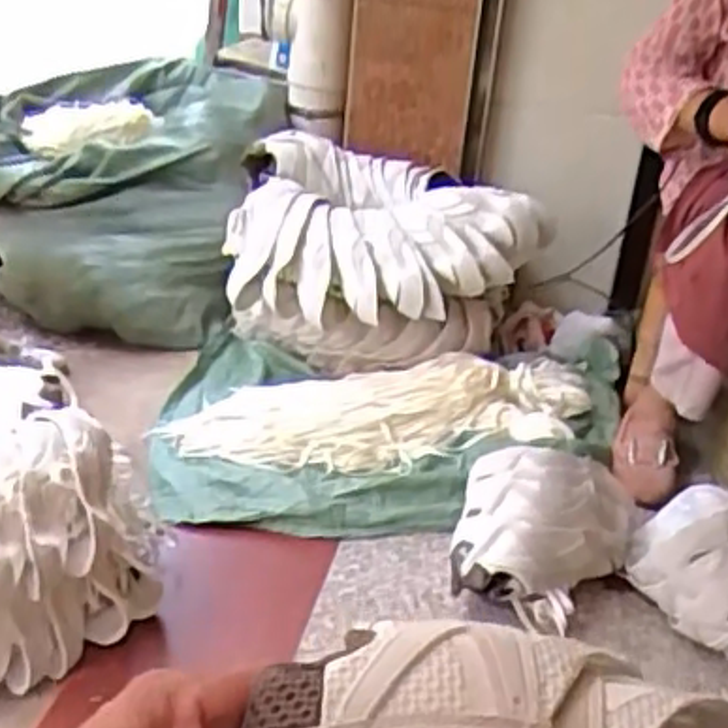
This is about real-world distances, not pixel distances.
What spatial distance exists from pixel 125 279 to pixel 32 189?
0.245 meters

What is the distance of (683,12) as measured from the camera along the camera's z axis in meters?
1.374

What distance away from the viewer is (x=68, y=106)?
214.5 cm

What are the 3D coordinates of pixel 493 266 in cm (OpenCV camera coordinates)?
(19.2, -14.5, 157.4)

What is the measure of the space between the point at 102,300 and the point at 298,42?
586mm

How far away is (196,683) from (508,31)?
1537 millimetres

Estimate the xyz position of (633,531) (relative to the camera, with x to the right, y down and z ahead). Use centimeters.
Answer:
(32.9, 20.5, 128.8)

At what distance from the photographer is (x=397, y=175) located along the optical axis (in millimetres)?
1676

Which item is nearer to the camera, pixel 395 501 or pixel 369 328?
pixel 395 501

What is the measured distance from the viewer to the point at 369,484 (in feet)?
4.707

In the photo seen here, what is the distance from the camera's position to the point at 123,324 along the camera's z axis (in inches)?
77.30

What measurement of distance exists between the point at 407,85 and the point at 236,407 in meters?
0.753

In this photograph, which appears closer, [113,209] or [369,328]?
[369,328]

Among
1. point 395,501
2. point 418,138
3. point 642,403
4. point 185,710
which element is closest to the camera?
point 185,710

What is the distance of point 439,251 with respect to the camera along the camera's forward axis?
1562 millimetres

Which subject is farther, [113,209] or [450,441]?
[113,209]

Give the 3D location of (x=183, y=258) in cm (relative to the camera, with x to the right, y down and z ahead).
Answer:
(-31.5, -18.4, 185.3)

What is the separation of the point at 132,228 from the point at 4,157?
0.468 metres

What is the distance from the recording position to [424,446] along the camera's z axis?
1487mm

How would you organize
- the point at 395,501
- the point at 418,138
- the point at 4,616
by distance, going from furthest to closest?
the point at 418,138 > the point at 395,501 > the point at 4,616

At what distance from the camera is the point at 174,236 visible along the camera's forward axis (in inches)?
72.16

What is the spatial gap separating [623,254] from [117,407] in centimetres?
86.6

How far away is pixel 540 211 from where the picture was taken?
1544 mm
